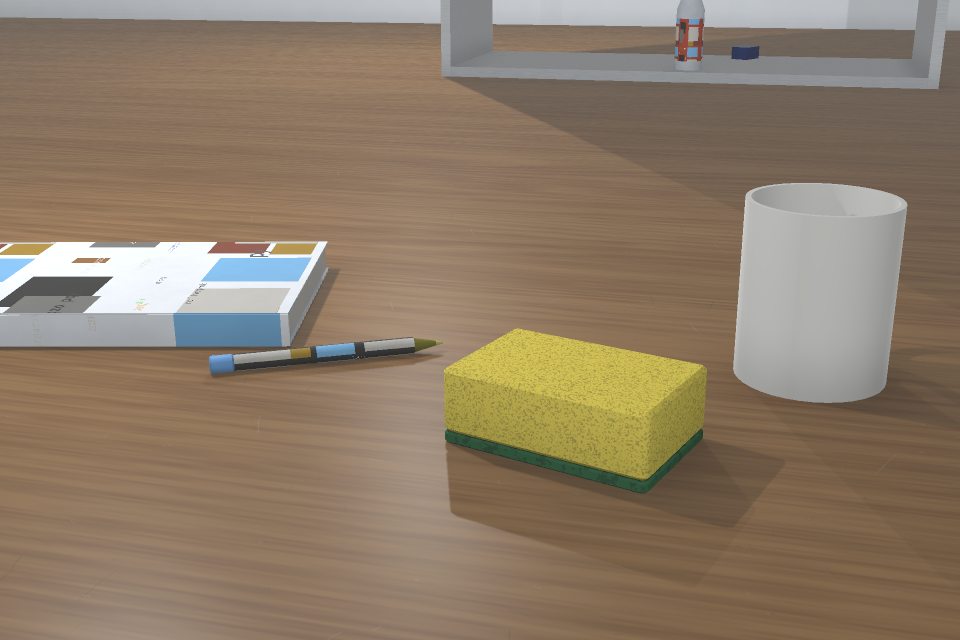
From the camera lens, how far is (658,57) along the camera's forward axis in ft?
7.049

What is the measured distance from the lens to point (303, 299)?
0.757 m

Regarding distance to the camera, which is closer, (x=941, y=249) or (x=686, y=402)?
(x=686, y=402)

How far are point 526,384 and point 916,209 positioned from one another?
0.641m

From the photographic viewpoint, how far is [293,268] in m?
0.783

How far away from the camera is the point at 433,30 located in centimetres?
301.3

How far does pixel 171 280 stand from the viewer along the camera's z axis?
0.758 meters

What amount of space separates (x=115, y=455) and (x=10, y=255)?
1.097 ft

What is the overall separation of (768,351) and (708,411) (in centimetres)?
5.0

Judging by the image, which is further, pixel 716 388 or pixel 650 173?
pixel 650 173

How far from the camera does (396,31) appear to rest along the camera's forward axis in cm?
298.9

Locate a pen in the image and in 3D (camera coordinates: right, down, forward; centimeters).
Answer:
(318,354), at (-9.5, 2.0, 66.3)

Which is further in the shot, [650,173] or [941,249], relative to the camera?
[650,173]

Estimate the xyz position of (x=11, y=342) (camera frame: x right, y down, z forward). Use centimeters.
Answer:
(-29.2, 1.4, 69.9)

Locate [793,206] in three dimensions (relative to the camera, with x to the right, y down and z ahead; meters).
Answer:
(0.183, -0.066, 0.655)

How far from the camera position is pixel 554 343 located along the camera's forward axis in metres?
0.583

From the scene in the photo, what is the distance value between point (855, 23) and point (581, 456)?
9.019 ft

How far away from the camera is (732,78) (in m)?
1.899
